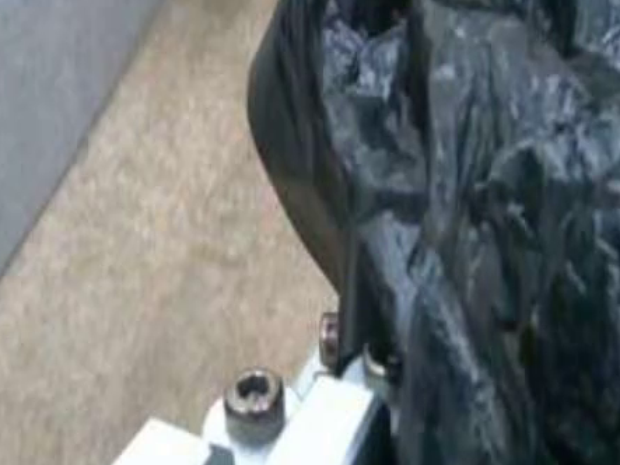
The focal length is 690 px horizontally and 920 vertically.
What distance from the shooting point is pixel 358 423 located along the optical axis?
9.6 centimetres

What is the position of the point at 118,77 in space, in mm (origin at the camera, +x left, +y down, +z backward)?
(188, -116, -701)

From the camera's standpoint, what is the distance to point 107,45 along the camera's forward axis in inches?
25.87

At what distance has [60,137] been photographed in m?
0.609

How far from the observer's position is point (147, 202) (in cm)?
63.5

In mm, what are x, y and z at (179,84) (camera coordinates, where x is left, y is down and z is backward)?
(132, -115, -721)

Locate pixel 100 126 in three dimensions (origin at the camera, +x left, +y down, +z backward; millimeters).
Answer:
(198, -77, -677)

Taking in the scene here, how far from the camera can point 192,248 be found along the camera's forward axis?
61.3 cm

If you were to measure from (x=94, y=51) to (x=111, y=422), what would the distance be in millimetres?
253

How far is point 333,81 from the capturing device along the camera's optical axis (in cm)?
11.6

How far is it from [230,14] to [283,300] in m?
0.310

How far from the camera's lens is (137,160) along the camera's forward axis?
25.98 inches

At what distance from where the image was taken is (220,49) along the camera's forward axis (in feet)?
2.489

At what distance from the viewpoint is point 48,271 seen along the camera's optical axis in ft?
1.927
